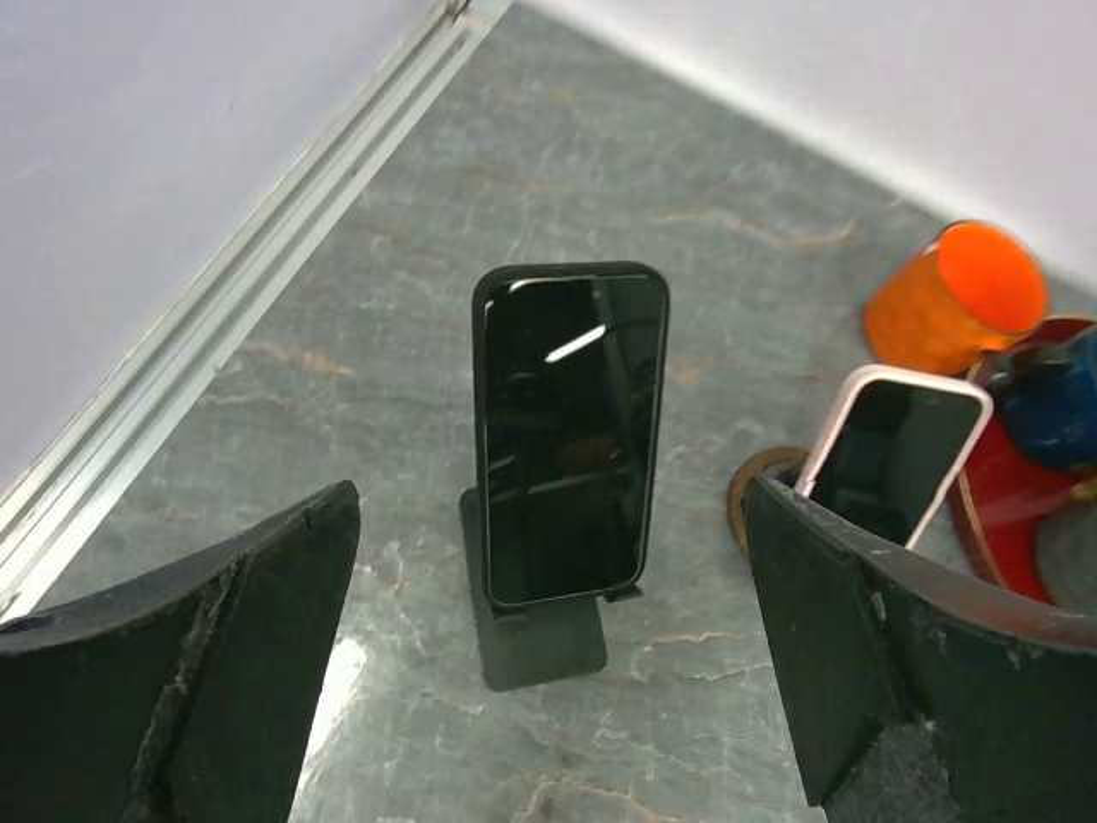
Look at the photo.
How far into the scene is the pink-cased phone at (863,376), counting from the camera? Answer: About 32.4 cm from the camera.
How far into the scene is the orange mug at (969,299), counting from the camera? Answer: About 45.9 cm from the camera.
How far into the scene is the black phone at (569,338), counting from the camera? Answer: About 24.9 cm from the camera.
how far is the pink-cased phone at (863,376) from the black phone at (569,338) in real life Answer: It comes to 16.2 cm.
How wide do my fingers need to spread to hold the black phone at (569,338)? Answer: Around 7.4 cm across.
